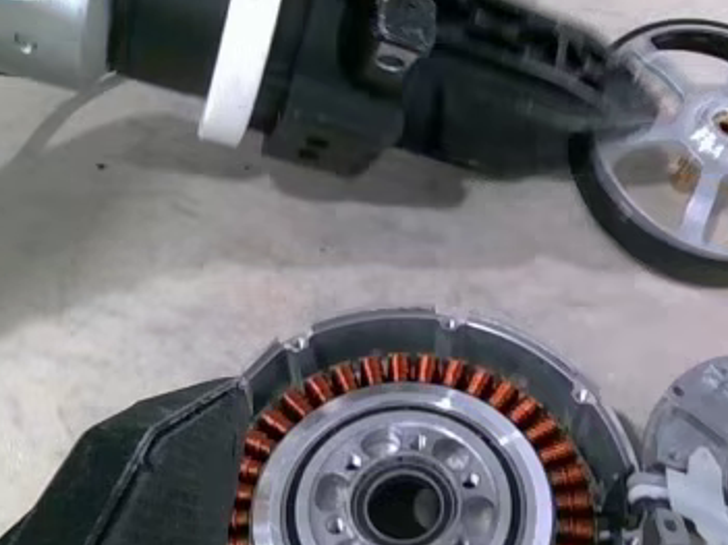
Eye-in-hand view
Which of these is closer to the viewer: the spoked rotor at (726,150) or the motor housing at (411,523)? the motor housing
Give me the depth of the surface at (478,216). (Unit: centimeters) 25.7 cm
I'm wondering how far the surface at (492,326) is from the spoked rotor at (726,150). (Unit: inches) 4.4 in
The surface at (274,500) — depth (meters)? 0.166 m
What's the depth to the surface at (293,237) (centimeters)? 25.4 cm
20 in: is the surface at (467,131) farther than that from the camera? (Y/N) N
